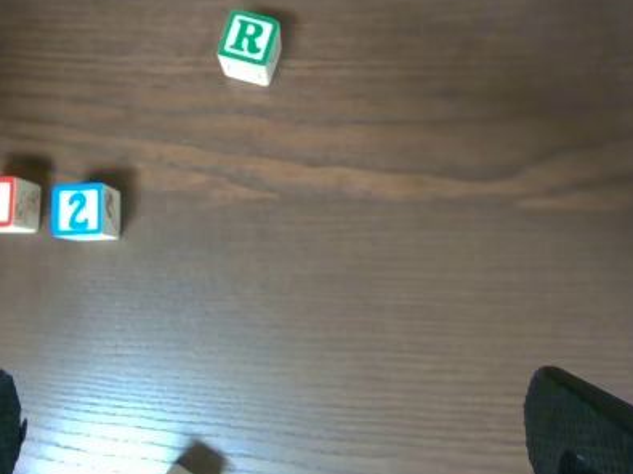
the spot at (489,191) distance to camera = 31.8 cm
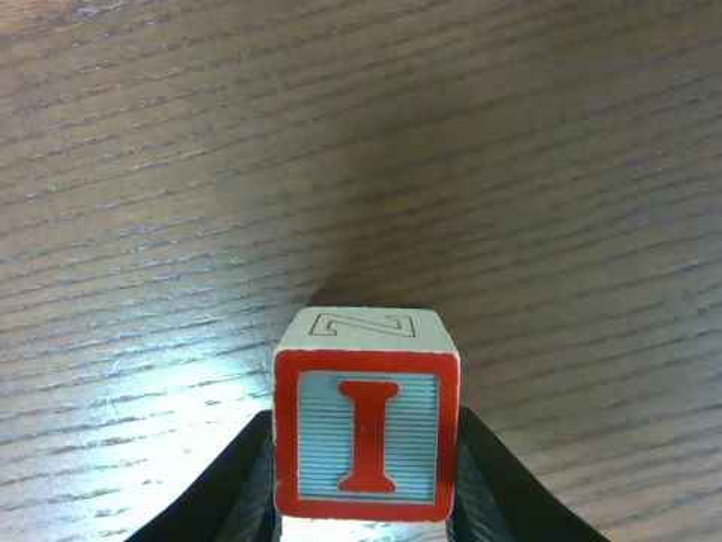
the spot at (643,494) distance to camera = 11.1 cm
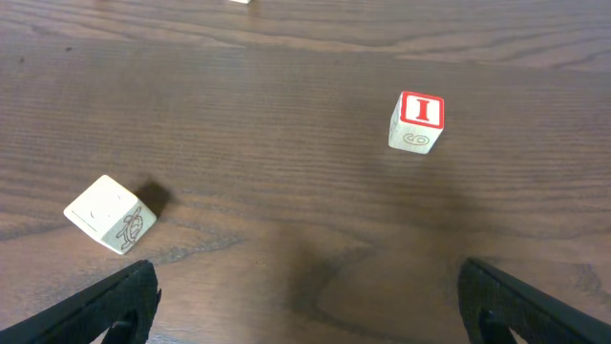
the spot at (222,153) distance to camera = 22.7 cm
